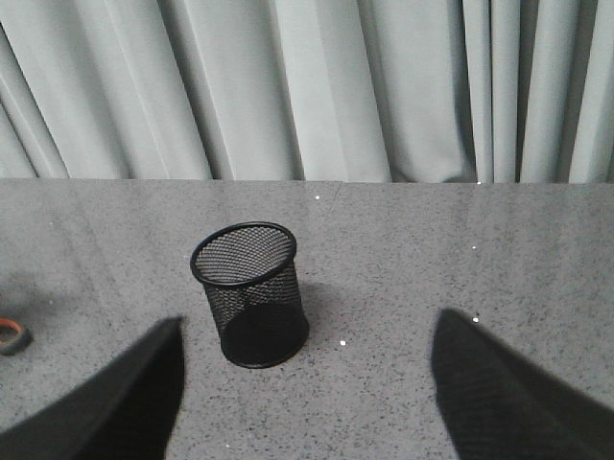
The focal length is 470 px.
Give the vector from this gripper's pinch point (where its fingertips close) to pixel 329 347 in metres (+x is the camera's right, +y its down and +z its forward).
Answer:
(0.016, 0.081, 0.300)

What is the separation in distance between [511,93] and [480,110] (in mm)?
41

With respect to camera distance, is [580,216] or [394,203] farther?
[394,203]

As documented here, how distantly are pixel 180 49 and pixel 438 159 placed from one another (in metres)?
0.398

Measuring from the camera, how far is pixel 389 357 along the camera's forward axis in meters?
0.397

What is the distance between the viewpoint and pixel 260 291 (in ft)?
1.210

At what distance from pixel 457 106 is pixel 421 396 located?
40.1 centimetres

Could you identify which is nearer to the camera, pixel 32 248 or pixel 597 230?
pixel 597 230

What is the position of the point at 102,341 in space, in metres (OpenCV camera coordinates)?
(-0.203, 0.119, 0.461)

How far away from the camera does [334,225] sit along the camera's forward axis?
0.584 metres

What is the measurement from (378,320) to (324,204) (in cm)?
23.0

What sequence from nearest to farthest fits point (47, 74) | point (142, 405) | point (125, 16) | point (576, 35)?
point (142, 405), point (576, 35), point (125, 16), point (47, 74)

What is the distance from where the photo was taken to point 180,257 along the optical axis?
1.870ft

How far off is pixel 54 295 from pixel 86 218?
6.86 inches

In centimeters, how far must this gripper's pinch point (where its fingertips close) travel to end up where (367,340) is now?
31.4

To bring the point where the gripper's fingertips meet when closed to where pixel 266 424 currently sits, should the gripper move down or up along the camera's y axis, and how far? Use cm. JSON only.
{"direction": "down", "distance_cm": 12.3}

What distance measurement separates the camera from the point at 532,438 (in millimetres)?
68

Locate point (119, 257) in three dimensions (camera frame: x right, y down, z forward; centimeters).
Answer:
(-23.8, 4.6, 58.7)

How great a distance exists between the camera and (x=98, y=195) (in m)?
0.746

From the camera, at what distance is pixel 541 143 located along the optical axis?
0.612 metres

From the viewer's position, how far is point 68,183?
31.42 inches

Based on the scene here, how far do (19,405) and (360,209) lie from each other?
1.349ft

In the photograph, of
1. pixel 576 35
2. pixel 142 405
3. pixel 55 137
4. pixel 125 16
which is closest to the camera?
pixel 142 405

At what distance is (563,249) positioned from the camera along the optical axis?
1.599 feet

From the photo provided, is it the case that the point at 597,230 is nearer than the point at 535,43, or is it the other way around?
the point at 597,230

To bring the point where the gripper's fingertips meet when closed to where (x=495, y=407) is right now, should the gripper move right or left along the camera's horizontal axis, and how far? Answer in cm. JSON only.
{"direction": "right", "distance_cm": 3.1}

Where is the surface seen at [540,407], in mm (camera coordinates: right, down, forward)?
(35, 28, 71)
